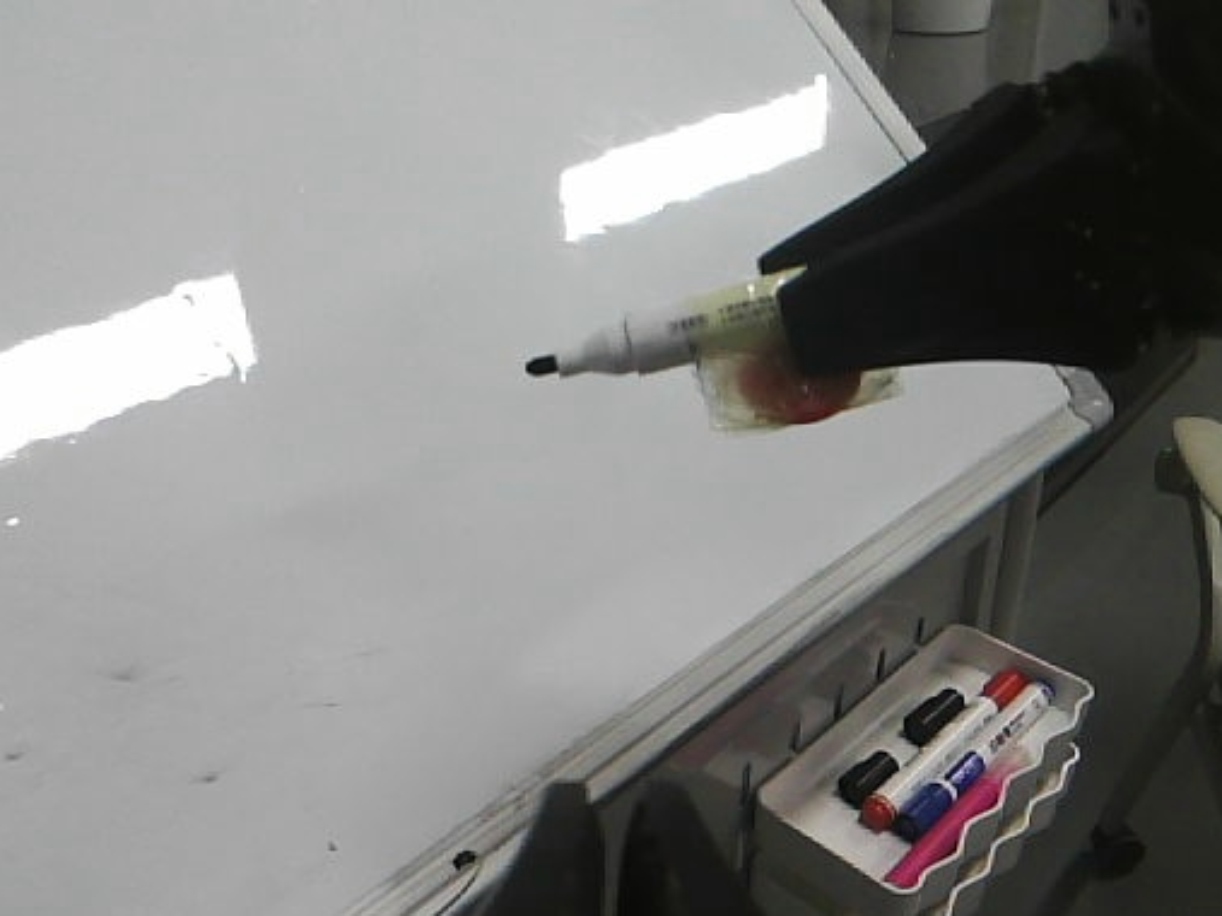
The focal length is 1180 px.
breadth of the marker tray @ (813, 844)	9.6 centimeters.
the marker tray @ (813, 844) camera depth	54.3 centimeters.
